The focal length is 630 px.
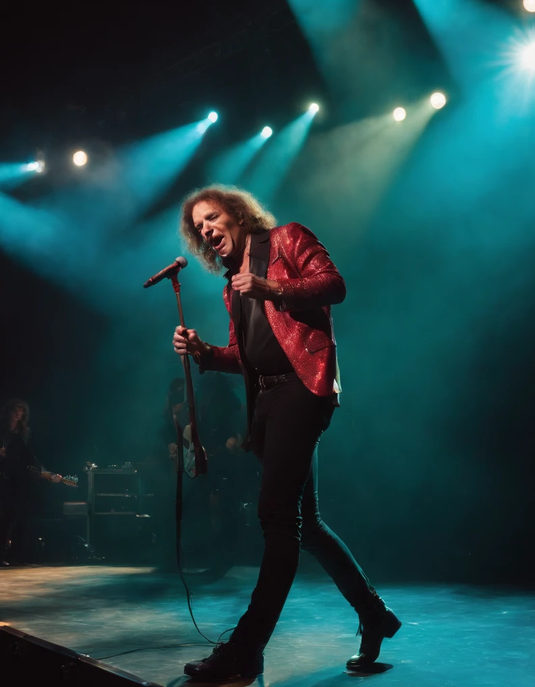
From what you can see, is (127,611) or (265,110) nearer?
(127,611)

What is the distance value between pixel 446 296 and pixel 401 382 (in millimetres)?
1115

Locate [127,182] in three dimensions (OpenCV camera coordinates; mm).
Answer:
(-2087, -2399, 9298)

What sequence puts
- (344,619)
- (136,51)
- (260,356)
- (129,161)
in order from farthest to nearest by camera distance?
(129,161)
(136,51)
(344,619)
(260,356)

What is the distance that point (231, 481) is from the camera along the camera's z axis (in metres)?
6.20

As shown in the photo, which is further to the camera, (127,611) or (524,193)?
(524,193)

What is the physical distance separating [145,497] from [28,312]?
4342mm

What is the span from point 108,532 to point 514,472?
181 inches

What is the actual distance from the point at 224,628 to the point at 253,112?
22.3 feet

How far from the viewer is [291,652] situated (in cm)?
259

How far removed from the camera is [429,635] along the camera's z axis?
2945 mm

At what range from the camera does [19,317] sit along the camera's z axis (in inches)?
402

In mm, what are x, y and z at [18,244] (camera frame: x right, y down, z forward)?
(-3931, -1567, 9863)

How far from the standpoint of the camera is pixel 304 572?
5.77m

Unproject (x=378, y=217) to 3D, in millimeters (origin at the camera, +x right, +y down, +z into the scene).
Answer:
(1392, -1580, 7872)

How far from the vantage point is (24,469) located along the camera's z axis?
733 centimetres

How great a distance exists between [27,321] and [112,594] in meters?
6.84

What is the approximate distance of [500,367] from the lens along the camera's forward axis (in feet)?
21.8

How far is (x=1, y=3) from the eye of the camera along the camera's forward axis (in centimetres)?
650

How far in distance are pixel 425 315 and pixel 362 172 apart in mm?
2061

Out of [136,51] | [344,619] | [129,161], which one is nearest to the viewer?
[344,619]

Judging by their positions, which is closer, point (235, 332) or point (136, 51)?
point (235, 332)

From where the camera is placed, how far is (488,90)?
6880 mm
